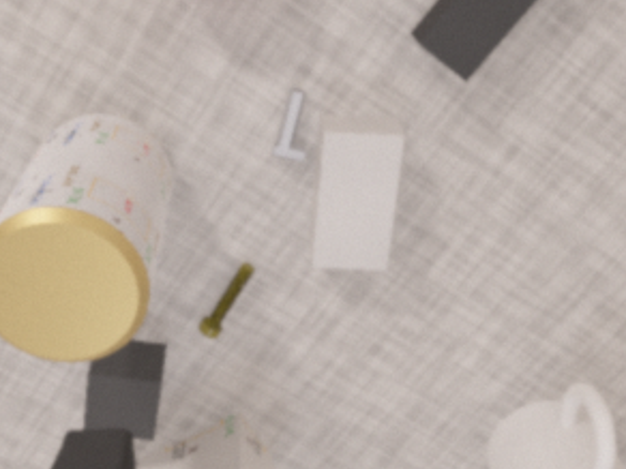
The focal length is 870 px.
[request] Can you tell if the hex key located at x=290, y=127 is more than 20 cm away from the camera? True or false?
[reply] true
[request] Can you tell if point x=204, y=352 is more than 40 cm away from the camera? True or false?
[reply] true
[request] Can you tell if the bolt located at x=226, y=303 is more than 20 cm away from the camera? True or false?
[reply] true
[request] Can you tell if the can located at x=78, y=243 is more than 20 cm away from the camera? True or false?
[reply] true
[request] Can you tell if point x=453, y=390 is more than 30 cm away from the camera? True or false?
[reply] true
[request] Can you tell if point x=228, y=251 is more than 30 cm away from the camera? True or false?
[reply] true
